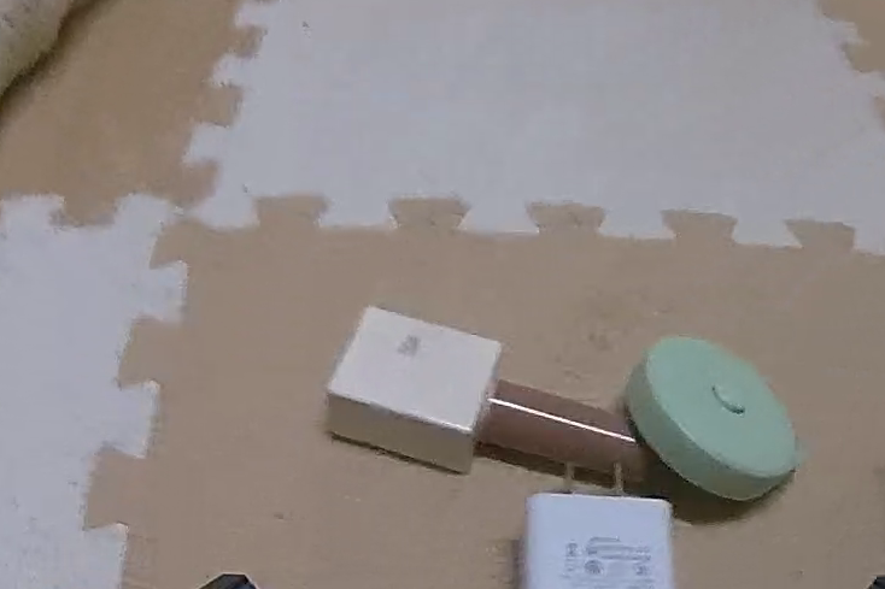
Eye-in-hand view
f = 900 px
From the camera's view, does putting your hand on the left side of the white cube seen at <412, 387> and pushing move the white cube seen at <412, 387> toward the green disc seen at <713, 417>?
yes
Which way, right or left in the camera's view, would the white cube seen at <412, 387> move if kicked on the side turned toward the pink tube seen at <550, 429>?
left
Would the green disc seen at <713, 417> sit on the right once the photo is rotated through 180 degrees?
no
